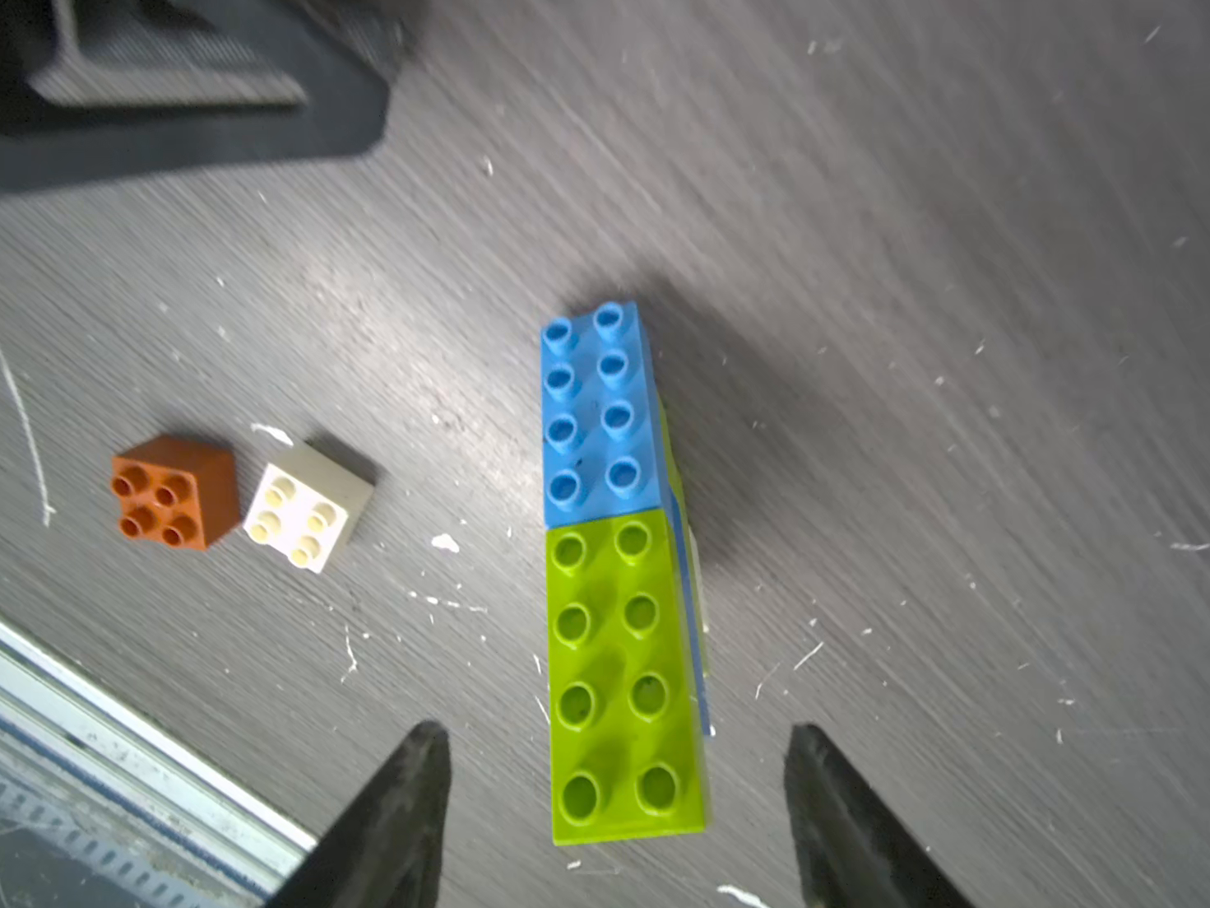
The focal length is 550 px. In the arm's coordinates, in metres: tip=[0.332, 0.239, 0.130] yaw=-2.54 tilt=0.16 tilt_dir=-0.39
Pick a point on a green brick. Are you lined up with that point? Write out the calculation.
Green brick: at (621, 681)
Where the gripper would land: (678, 660)
Error right in the image ≈ -0.011 m
Error up in the image ≈ -0.004 m
Image right, in the arm's axes = (cos(yaw), sin(yaw)) = (cos(-2.54), sin(-2.54)) = (-0.824, -0.566)
Image up, in the arm's axes = (-sin(yaw), cos(yaw)) = (0.566, -0.824)
Move = error right × image right + error up × image up = -0.011 × (-0.824, -0.566) + (-0.004) × (0.566, -0.824) = (0.007, 0.010) m
Target = tip + move = (0.332, 0.239) + (0.007, 0.010) = (0.339, 0.249) m
Distance to move = √(0.007² + 0.010²) = 0.012 m
Lined up (within 0.02 m)? 0.012 < 0.02, so yes
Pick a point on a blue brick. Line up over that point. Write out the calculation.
Blue brick: at (600, 409)
Where the gripper would land: (678, 660)
Error right in the image ≈ -0.023 m
Error up in the image ≈ 0.037 m
Image right, in the arm's axes = (cos(yaw), sin(yaw)) = (cos(-2.54), sin(-2.54)) = (-0.824, -0.566)
Image up, in the arm's axes = (-sin(yaw), cos(yaw)) = (0.566, -0.824)
Move = error right × image right + error up × image up = -0.023 × (-0.824, -0.566) + 0.037 × (0.566, -0.824) = (0.040, -0.017) m
Target = tip + move = (0.332, 0.239) + (0.040, -0.017) = (0.372, 0.222) m
Distance to move = √(0.040² + (-0.017)²) = 0.043 m
Lined up before the move (within 0.02 m)? 0.043 ≥ 0.02, so no
